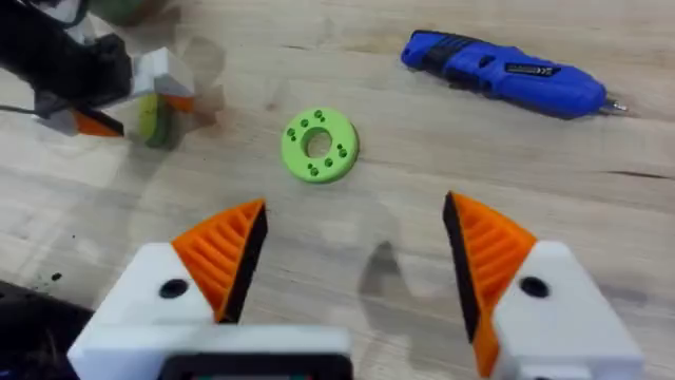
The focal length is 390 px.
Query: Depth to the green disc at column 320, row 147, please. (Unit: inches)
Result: Looks like 18.0 inches.
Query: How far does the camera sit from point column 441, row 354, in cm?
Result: 38.3 centimeters, roughly.
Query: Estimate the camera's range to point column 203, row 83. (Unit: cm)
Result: Estimated at 52.0 centimeters.
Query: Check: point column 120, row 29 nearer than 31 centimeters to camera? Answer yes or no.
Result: no
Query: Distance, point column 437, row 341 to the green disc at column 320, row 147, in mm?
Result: About 246 millimeters, straight-line.
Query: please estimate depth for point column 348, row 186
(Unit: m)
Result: Roughly 0.442 meters.
